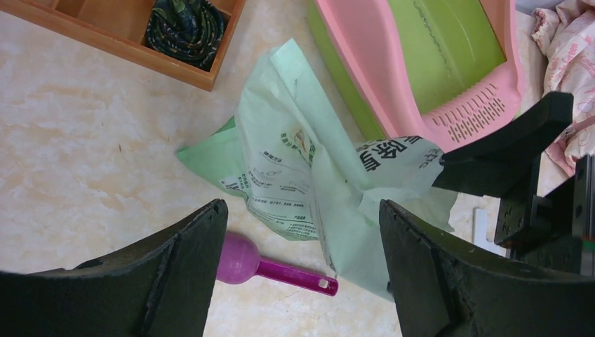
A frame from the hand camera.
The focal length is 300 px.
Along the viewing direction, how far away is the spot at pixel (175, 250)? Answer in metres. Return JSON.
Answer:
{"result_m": 0.090}
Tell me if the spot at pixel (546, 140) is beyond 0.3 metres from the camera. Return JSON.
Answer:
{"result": false}
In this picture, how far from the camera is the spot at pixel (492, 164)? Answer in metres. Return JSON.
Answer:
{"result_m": 0.193}
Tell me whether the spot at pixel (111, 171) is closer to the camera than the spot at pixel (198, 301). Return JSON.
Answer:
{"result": false}
